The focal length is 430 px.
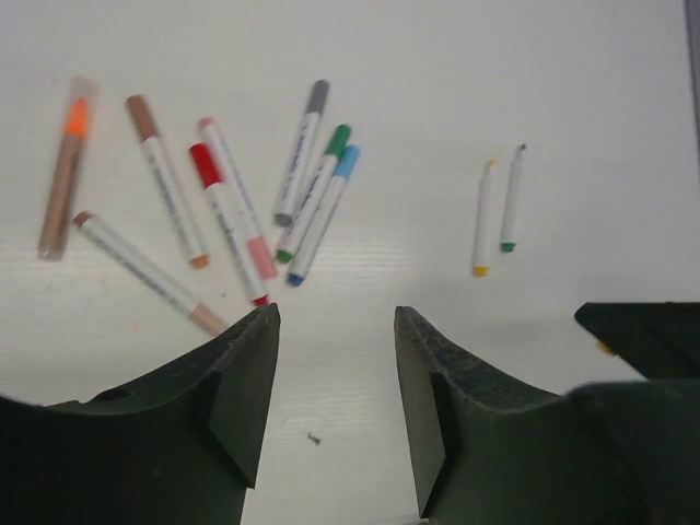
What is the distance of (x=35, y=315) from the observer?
257 mm

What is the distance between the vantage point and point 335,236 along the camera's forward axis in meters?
0.339

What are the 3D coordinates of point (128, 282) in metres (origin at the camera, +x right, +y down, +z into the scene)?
(-0.147, 0.009, 0.278)

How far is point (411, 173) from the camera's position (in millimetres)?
373

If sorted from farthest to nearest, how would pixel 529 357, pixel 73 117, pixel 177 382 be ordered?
pixel 529 357
pixel 73 117
pixel 177 382

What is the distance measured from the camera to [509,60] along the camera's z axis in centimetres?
43.2

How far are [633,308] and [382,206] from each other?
0.194 m

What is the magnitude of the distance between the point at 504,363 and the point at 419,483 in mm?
318

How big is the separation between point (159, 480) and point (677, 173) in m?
0.655

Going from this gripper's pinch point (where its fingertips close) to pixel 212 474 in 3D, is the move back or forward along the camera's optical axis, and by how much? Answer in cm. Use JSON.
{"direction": "back", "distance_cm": 6.8}

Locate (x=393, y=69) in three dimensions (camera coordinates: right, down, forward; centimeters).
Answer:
(3.5, -17.5, 37.5)

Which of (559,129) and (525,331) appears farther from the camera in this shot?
(559,129)

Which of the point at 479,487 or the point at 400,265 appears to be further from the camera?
the point at 400,265

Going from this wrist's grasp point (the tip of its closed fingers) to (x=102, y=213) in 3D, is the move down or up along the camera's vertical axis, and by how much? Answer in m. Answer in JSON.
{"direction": "up", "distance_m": 0.052}

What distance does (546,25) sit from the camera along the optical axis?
460 millimetres

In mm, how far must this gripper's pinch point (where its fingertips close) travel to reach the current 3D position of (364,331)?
196

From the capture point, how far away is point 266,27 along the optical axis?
332 mm

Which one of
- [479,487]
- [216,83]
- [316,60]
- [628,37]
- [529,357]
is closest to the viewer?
[479,487]

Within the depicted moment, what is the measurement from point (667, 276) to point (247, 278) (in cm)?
49.0

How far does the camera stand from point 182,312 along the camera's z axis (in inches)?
11.40

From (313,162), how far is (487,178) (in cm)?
17.2

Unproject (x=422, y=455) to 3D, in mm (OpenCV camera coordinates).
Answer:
(16, 43, 98)

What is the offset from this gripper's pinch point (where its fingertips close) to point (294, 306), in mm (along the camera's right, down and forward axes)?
(-38, 12, 172)

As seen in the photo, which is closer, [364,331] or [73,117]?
[73,117]

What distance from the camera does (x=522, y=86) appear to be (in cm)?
43.6

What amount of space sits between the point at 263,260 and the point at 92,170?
12.4 centimetres

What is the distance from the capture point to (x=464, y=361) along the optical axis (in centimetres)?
9.4
